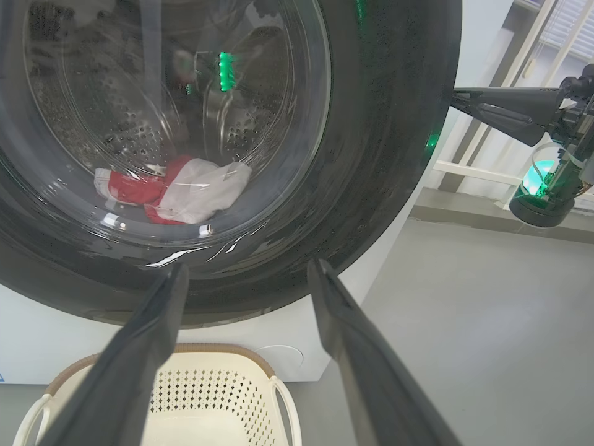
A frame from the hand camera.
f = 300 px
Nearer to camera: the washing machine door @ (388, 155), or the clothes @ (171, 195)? washing machine door
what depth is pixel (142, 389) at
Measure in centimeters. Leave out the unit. 6
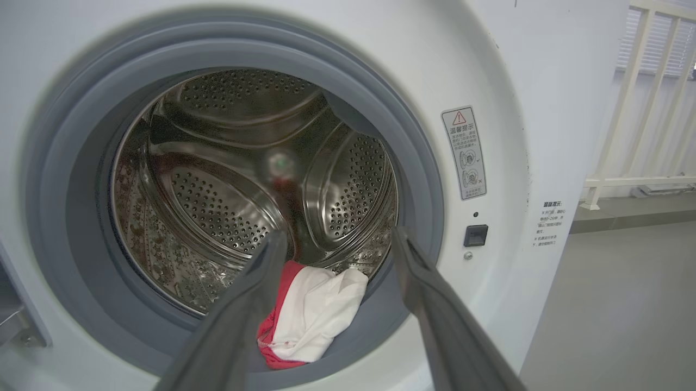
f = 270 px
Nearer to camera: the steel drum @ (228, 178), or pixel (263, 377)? pixel (263, 377)
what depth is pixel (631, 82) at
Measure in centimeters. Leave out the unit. 124
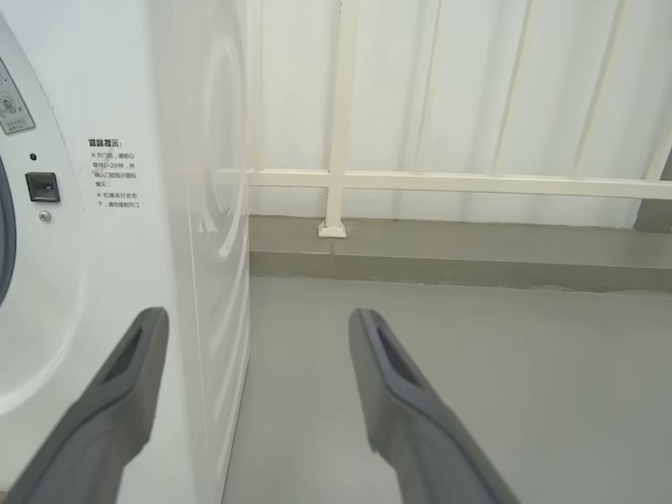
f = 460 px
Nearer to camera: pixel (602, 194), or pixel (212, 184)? pixel (212, 184)
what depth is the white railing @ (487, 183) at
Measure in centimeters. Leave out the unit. 133
